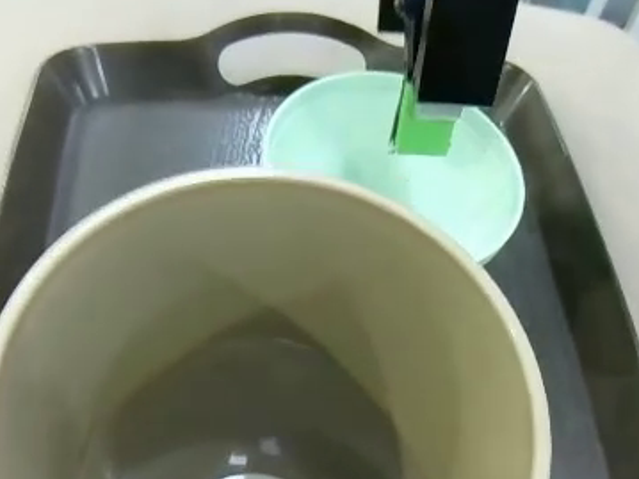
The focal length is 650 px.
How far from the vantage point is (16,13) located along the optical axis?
403 mm

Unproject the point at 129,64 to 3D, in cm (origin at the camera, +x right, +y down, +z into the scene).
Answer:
(-10.8, -10.2, 35.2)

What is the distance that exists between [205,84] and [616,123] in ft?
0.895

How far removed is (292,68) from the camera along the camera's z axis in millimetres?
373

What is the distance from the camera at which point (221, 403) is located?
0.156m

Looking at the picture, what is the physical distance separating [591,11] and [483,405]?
2278 millimetres

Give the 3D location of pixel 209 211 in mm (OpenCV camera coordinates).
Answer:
(-22, -6, 126)

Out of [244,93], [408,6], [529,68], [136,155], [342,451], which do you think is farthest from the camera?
[529,68]

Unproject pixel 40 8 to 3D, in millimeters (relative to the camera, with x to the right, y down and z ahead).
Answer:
(-194, -167, 408)

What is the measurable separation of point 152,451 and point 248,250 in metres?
0.057

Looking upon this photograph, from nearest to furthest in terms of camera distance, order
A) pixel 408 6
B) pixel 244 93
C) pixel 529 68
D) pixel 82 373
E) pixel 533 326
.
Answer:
pixel 82 373 < pixel 408 6 < pixel 533 326 < pixel 244 93 < pixel 529 68

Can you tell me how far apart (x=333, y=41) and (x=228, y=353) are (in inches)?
11.08

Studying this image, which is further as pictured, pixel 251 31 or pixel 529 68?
pixel 529 68

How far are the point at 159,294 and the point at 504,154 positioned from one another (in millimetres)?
195

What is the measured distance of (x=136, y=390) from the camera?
0.144 meters

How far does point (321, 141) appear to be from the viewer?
0.303 metres

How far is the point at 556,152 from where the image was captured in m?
0.338

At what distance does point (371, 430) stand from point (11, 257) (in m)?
0.190

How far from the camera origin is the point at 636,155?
0.393 metres

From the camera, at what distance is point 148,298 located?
0.132 metres

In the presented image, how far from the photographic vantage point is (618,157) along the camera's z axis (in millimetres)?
388

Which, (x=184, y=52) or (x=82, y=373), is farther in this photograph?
(x=184, y=52)

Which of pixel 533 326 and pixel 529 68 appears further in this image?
pixel 529 68
